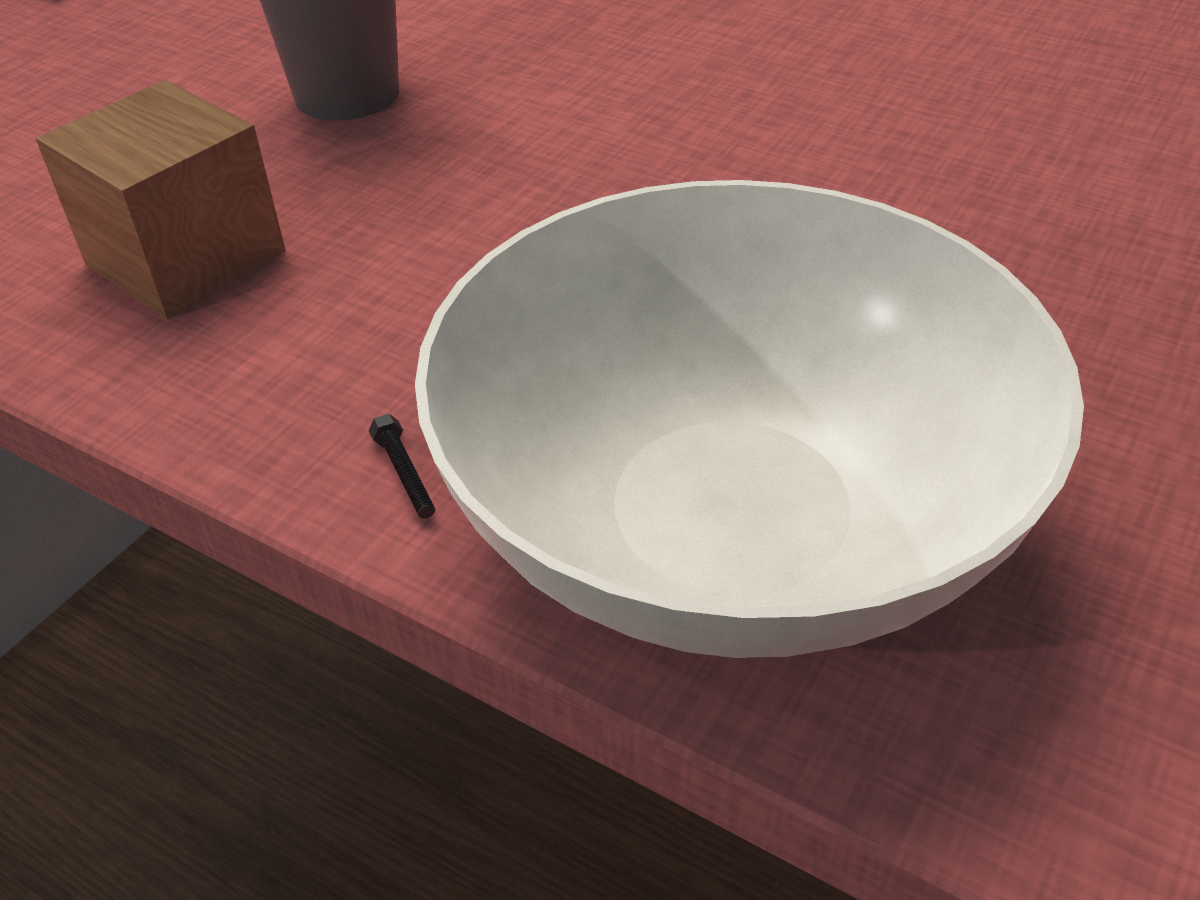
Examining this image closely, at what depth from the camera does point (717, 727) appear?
0.331m

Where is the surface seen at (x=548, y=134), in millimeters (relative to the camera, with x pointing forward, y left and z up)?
(557, 24, 145)

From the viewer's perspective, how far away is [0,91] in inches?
23.67

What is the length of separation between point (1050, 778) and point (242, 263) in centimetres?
34.7

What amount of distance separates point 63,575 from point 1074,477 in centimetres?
108.6

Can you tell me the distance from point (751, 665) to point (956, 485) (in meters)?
0.084

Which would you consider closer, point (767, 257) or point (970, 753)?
point (970, 753)

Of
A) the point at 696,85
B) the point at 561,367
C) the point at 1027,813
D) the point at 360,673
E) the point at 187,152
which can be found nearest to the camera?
the point at 1027,813

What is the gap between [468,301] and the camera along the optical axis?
37.3cm

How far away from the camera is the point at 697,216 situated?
0.412m

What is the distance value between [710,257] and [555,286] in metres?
0.056

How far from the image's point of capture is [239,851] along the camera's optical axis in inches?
40.71

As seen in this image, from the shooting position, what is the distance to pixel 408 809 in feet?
3.471

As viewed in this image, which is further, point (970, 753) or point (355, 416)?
point (355, 416)

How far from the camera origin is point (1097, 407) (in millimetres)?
417

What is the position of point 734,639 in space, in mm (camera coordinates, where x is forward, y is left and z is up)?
(287, -32, -45)

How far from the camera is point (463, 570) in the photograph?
1.223 ft
